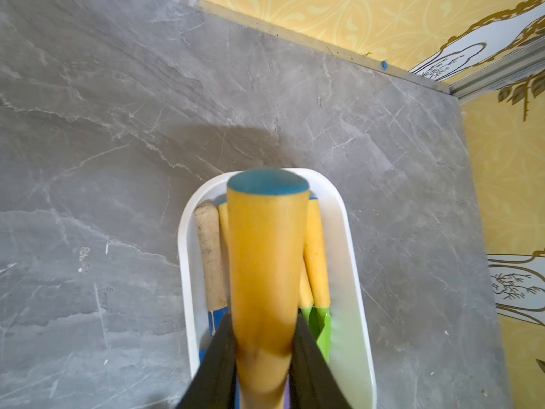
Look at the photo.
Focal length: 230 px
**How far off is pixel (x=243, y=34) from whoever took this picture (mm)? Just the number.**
284

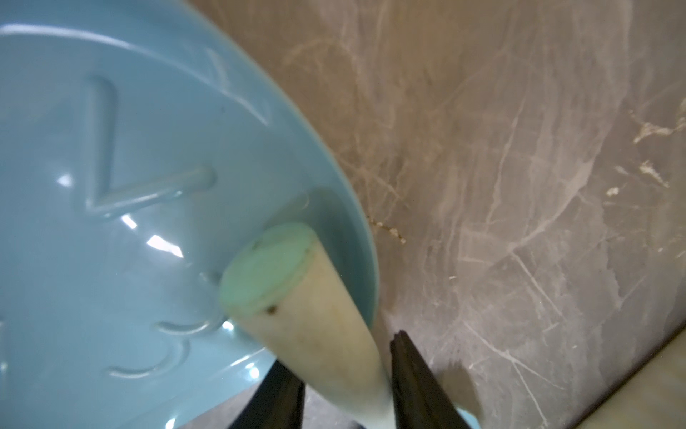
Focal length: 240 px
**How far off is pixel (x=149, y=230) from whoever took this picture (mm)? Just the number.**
67

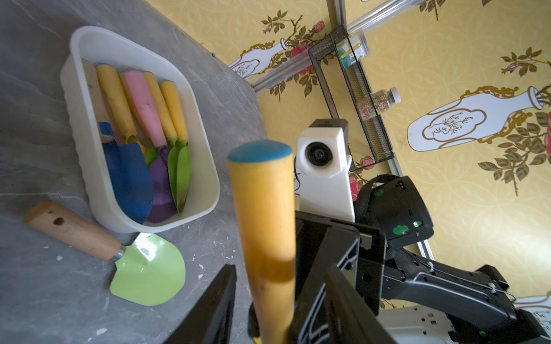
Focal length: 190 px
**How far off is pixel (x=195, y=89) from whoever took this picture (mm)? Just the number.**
463

